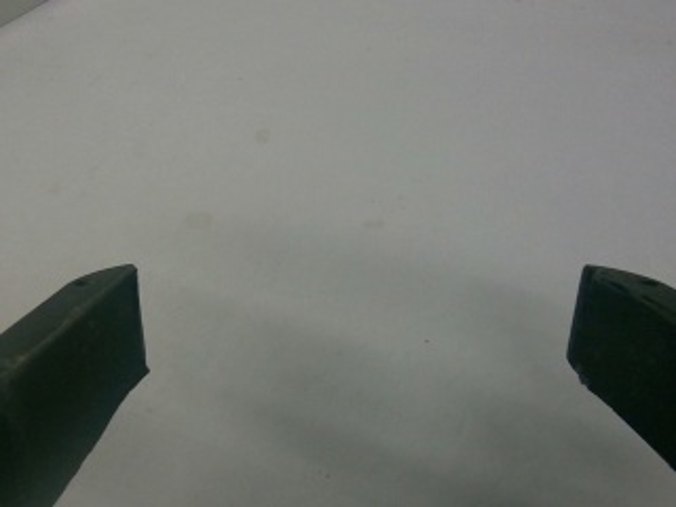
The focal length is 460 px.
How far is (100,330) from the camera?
0.241 feet

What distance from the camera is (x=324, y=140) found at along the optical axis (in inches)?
6.75

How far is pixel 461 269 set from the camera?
0.458ft

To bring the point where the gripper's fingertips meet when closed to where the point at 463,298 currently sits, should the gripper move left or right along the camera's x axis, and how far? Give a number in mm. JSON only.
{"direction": "right", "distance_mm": 34}

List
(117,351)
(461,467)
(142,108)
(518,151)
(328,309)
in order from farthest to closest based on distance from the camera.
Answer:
(142,108)
(518,151)
(328,309)
(461,467)
(117,351)

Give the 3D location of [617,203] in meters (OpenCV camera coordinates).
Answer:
(0.089, -0.016, 0.150)

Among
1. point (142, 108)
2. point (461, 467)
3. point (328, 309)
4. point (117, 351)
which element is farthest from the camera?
point (142, 108)

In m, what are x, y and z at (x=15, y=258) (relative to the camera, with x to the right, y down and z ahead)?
(-0.109, 0.002, 0.149)

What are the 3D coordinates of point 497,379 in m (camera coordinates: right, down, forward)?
(0.041, 0.033, 0.122)

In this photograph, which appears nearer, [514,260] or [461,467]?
[461,467]

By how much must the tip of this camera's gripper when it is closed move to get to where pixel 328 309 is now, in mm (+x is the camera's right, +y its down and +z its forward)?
(-5, 10, 22)

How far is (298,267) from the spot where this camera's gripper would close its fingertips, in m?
0.033

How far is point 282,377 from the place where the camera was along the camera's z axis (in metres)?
0.124

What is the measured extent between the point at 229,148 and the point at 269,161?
1.8 centimetres

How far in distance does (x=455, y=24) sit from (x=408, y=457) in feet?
0.599

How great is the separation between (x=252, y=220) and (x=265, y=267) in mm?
19

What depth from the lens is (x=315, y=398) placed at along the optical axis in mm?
121

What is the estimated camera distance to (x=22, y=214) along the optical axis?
0.159m

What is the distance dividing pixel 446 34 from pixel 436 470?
17.6 cm

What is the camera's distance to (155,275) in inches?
5.63

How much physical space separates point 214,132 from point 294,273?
74 mm

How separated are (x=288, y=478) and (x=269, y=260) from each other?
0.063 meters

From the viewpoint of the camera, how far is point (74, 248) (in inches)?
5.90

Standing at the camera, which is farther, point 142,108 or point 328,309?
point 142,108

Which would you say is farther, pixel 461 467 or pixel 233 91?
pixel 233 91

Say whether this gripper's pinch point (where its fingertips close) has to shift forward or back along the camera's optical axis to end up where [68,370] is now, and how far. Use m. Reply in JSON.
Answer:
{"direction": "back", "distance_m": 0.047}

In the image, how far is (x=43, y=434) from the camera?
0.200ft
